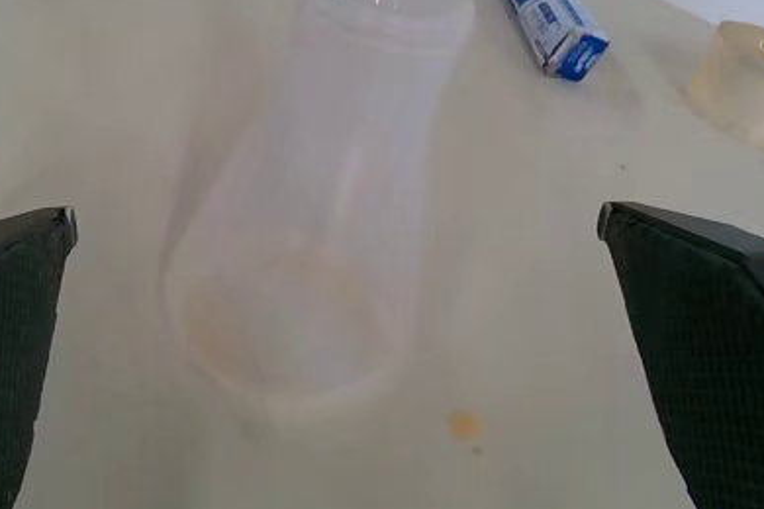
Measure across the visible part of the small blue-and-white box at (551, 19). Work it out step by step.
True size ≈ 3.8 cm
Endpoints: (527, 37), (576, 1)
Apparent size = sqrt((576 - 527)^2 + (37 - 1)^2) = 61 px
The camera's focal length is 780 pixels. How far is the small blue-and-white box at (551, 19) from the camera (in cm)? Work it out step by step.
Depth = focal length * true size / apparent size = 780 * 3.8 / 61 = 48.6 cm
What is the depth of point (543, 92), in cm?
48.8
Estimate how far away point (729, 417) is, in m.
0.073
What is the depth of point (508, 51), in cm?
52.4
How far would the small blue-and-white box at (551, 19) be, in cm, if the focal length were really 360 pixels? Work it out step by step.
Depth = focal length * true size / apparent size = 360 * 3.8 / 61 = 22.4 cm
